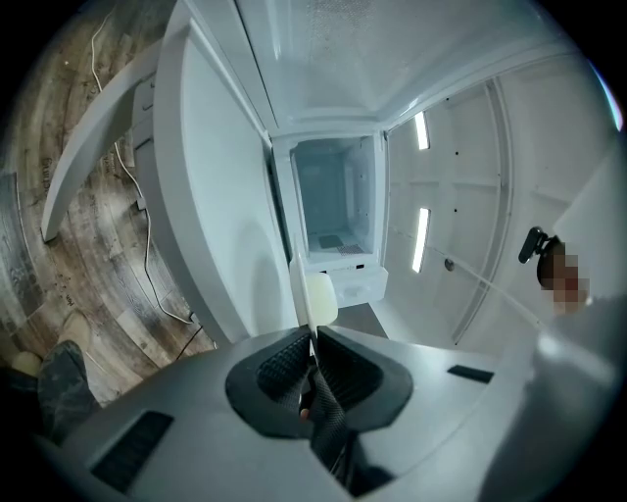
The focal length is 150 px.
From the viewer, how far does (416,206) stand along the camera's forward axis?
3.357 m

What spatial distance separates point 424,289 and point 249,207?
13.835 ft

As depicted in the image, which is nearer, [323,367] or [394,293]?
[323,367]

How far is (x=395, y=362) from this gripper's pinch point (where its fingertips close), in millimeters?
66

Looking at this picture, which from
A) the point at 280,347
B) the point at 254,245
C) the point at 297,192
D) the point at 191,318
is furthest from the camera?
the point at 191,318

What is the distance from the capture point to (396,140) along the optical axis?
3.355 metres

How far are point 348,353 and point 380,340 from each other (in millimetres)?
20

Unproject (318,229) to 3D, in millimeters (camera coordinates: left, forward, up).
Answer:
(-12, 582, 80)

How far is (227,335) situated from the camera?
95mm

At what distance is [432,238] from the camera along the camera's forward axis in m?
2.967

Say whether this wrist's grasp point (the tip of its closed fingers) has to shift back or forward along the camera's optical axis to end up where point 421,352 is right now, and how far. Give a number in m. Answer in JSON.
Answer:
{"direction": "back", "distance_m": 0.058}

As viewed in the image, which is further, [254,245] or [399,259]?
[399,259]

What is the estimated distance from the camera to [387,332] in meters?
2.481

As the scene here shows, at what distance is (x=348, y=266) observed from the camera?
0.375m

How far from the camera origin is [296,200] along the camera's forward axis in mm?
290

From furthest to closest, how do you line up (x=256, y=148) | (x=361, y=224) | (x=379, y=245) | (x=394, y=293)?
(x=394, y=293) → (x=361, y=224) → (x=379, y=245) → (x=256, y=148)

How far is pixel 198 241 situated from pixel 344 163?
51.8cm

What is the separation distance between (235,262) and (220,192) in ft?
0.174

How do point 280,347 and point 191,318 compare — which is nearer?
point 280,347

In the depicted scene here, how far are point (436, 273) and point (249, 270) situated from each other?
12.856ft

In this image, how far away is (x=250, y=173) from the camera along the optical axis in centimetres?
16.7

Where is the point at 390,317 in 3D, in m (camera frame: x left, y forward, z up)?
(-1.598, 2.798, -1.443)

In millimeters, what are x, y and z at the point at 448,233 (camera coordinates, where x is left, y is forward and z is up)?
(-2853, 2530, 350)

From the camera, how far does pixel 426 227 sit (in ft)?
7.448

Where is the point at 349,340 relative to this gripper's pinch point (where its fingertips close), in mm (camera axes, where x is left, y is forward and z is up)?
(-11, -34, 1)

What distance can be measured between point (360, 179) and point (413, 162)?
4.139 metres

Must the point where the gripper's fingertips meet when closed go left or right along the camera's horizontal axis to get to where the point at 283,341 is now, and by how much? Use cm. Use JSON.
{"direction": "left", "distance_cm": 2.7}
